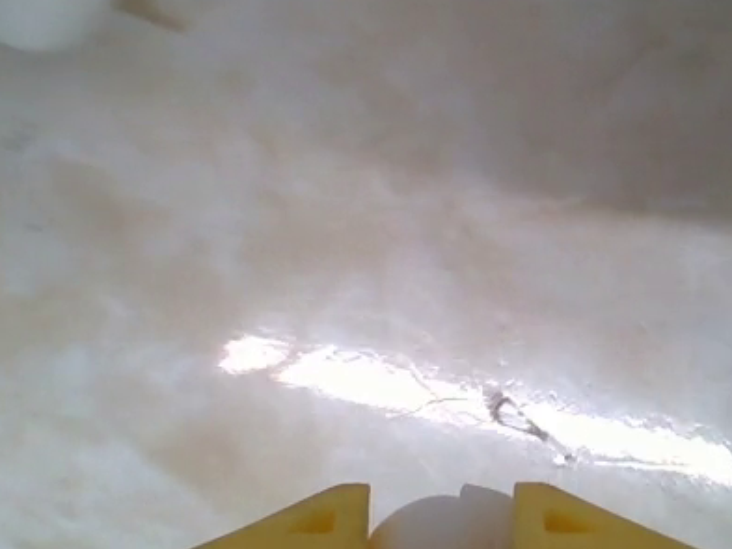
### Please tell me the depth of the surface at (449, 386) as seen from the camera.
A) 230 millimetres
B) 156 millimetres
B

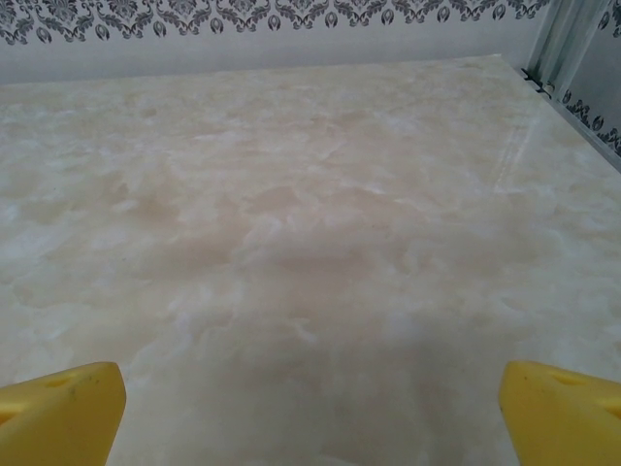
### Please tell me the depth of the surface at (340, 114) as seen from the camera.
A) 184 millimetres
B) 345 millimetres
B

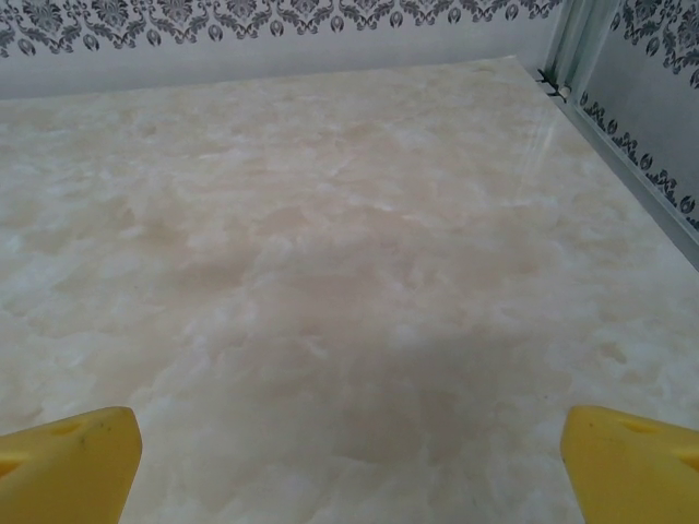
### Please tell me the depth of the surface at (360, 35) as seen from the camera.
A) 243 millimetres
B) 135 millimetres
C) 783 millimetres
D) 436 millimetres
D

